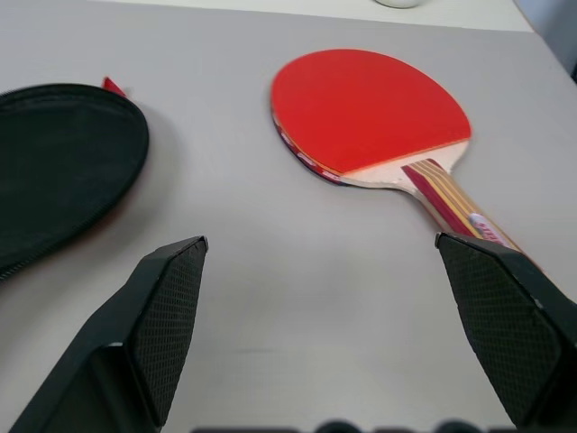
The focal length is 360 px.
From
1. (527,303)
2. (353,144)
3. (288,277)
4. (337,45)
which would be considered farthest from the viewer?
(337,45)

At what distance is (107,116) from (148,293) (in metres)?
0.243

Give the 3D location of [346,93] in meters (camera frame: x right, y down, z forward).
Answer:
(0.054, -0.108, 0.311)

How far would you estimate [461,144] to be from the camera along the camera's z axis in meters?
0.286

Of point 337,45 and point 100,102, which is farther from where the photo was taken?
point 337,45

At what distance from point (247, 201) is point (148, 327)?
0.602 feet

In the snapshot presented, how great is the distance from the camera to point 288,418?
171mm

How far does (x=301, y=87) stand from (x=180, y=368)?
0.275 metres

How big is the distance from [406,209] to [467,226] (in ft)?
0.140

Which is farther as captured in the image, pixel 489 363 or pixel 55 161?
pixel 55 161

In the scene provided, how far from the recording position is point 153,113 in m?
0.285

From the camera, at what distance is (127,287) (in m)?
0.071

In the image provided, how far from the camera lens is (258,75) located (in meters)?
0.331

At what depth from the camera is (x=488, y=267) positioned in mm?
79

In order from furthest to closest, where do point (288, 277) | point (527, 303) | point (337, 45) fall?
1. point (337, 45)
2. point (288, 277)
3. point (527, 303)

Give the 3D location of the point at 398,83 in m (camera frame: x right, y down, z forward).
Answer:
(0.105, -0.123, 0.327)

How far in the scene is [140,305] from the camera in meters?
0.065

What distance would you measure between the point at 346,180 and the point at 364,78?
0.126 m

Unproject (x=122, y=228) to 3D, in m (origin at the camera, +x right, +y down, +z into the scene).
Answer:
(-0.102, 0.007, 0.221)

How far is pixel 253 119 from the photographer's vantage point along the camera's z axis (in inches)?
11.62

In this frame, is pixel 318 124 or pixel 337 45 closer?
pixel 318 124

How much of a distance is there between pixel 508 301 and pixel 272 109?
9.86 inches

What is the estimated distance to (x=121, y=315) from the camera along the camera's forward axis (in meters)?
0.063
